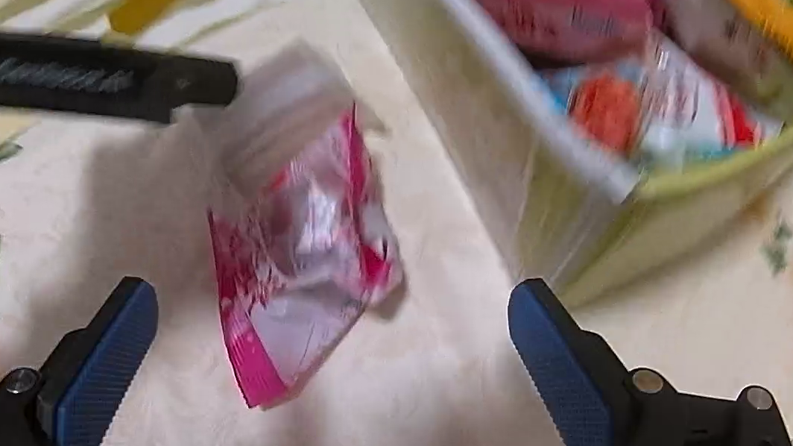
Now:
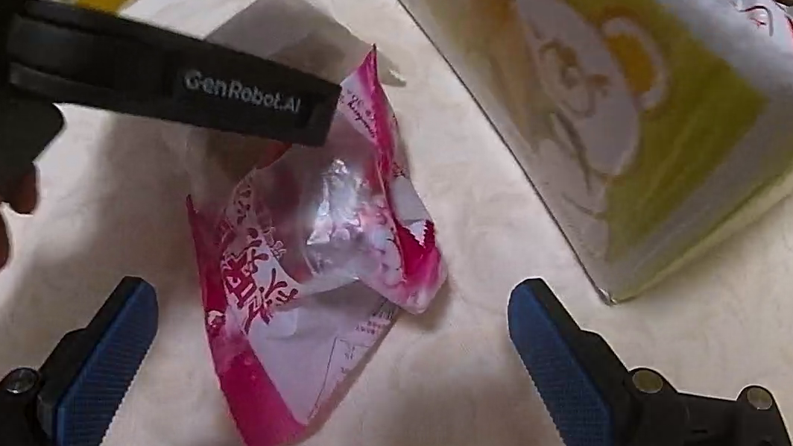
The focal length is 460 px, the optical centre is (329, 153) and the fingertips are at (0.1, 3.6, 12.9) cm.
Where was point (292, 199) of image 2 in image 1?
[286, 218]
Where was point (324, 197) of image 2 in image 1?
[308, 218]
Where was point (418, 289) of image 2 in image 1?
[373, 290]
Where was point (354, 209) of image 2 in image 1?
[329, 227]
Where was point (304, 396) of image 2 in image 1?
[288, 365]
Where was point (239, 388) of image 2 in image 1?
[242, 358]
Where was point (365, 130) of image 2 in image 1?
[342, 167]
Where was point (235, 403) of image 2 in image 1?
[238, 369]
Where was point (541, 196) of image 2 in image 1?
[486, 229]
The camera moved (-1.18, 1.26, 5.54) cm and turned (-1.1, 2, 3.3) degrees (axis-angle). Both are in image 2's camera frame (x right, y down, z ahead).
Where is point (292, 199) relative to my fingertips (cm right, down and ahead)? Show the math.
In image 1: (286, 218)
Lens distortion: too large to triangulate
Estimated depth ≈ 17.1 cm
Right of the camera = (x - centre x) × depth / focal length = (292 - 329) × 17.1 / 460 = -1.4 cm
Down from the camera = (y - centre y) × depth / focal length = (199 - 153) × 17.1 / 460 = 1.7 cm
From the fingertips = (right, down, depth) - fingertips = (-1.4, 1.7, 17.1) - (0.1, 3.6, 12.9) = (-1.5, -1.9, 4.2) cm
Between the fingers? no
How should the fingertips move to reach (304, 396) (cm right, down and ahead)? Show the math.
In image 1: (288, 365)
Lens distortion: large, but it mostly cancels out here
With the camera's turn undone = (288, 365) rotated by (1.1, -2, -3.3) degrees = (284, 358)
Disparity in y = 358 - 396 = -38 px
Pixels from centre = 358 - 153 = 205 px
Depth = (focal length × move down - pixels from centre × move ahead) / disparity = (460 × 1.26 - 205 × 5.54) / (-38) = (579.6 - 1135.7) / (-38) = -556.1 / (-38) = 14.6 cm
Right of the camera ≈ -0.9 cm
Down from the camera ≈ 8.6 cm
From the fingertips = (right, down, depth) - fingertips = (-0.9, 8.6, 14.6) - (0.1, 3.6, 12.9) = (-1.0, 5.0, 1.7) cm
Between the fingers? no
